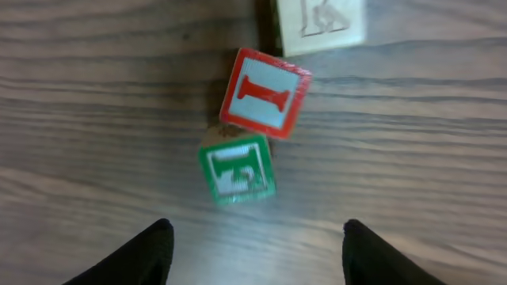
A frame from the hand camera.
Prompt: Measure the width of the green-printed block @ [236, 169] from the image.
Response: 29 millimetres

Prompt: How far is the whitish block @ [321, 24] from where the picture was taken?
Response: 92 millimetres

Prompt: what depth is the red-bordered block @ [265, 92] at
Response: 100 millimetres

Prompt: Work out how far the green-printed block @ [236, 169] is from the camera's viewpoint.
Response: 111 millimetres

